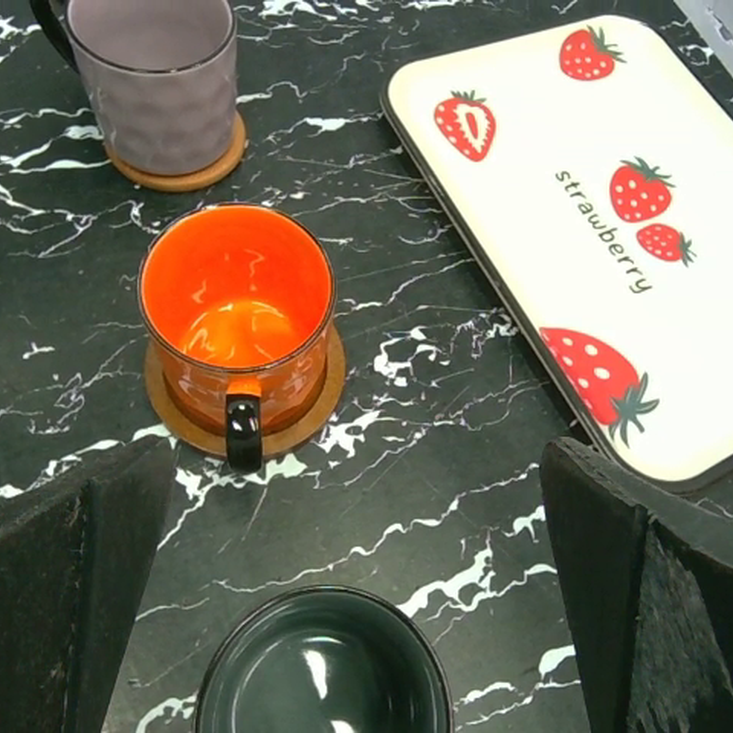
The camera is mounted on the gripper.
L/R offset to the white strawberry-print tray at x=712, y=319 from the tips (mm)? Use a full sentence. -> Relative to the jaws, the side-to-side position of the white strawberry-print tray at x=712, y=319 is 227 millimetres right.
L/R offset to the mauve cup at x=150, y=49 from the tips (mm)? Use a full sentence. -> Relative to the jaws, the side-to-side position of the mauve cup at x=150, y=49 is 116 millimetres left.
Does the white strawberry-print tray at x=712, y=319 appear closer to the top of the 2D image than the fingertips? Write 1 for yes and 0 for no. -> 1.
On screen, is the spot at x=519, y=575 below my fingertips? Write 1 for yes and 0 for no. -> 1.
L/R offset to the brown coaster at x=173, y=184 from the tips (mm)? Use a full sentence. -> Relative to the jaws, the side-to-side position of the brown coaster at x=173, y=184 is 123 millimetres left.
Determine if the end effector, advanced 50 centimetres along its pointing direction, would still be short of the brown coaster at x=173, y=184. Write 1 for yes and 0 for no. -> 0
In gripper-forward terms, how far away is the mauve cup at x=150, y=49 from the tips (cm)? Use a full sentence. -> The approach depth from the fingertips to the mauve cup at x=150, y=49 is about 27.8 centimetres.
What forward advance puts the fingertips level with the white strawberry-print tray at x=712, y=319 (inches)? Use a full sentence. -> The gripper's remaining advance to be level with the white strawberry-print tray at x=712, y=319 is 8.8 inches.
